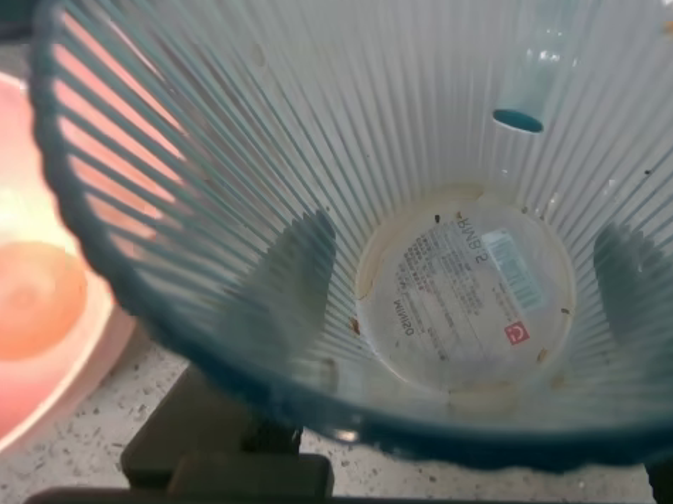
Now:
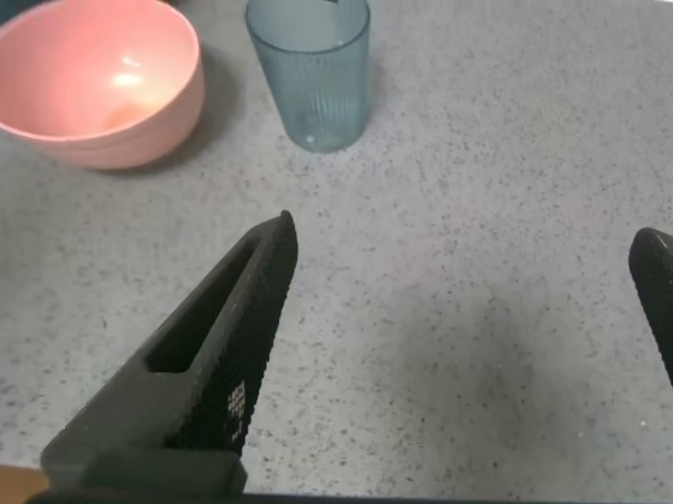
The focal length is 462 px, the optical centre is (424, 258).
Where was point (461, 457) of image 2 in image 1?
out of view
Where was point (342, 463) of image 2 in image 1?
out of view
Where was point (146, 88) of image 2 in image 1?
[40, 217]
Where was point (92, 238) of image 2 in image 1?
out of view
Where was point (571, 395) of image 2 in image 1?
out of view
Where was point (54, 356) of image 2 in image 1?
out of view
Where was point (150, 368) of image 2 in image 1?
on the gripper
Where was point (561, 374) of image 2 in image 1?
out of view
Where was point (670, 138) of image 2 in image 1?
out of view
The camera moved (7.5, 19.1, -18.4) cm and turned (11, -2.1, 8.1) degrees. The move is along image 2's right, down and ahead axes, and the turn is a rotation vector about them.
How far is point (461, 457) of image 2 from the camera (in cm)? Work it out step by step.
Same point in image 1: out of view, so can't triangulate
Depth ~ 29.4 cm
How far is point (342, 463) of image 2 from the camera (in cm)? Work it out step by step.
Same point in image 1: out of view, so can't triangulate
Depth ~ 28.7 cm
